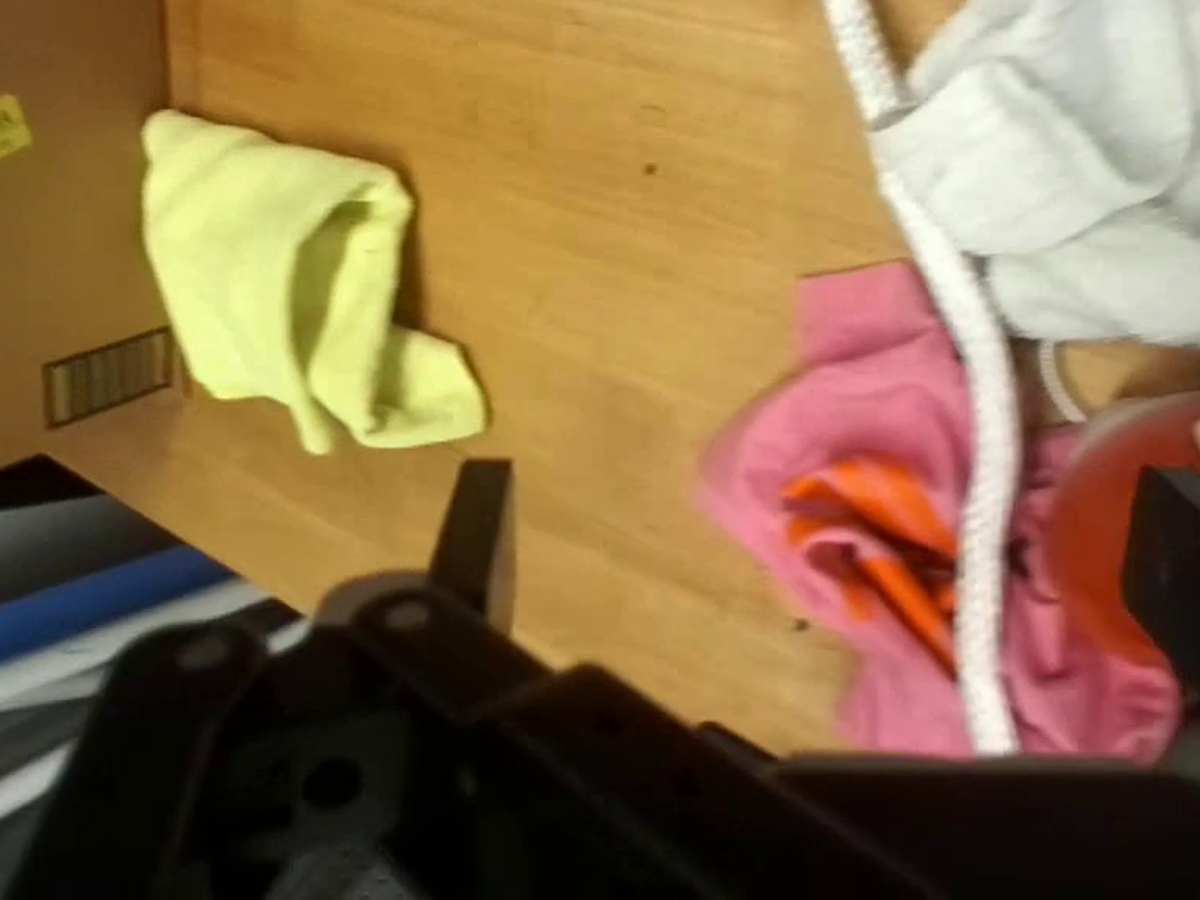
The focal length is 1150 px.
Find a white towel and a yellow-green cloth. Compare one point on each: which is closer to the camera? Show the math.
White towel: at (1135, 152), depth ≈ 31.6 cm
Yellow-green cloth: at (272, 217), depth ≈ 52.7 cm
Depths: 31.6 < 52.7
Closer: white towel
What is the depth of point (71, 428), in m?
0.615
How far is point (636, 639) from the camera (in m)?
0.534
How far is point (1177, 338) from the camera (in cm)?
32.3
